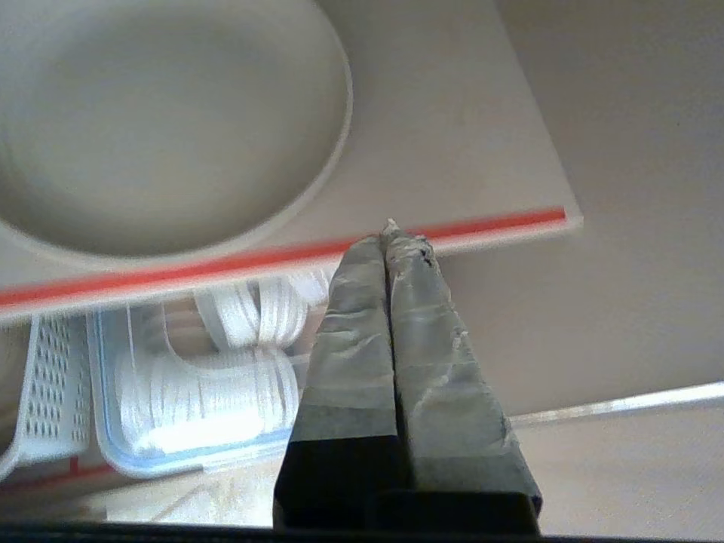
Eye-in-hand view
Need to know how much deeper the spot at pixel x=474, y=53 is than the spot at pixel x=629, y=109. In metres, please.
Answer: 0.087
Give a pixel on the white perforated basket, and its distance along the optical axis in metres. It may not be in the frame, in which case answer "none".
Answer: x=48, y=377, 0.448 m
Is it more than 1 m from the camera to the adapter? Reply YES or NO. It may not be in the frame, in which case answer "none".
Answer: none
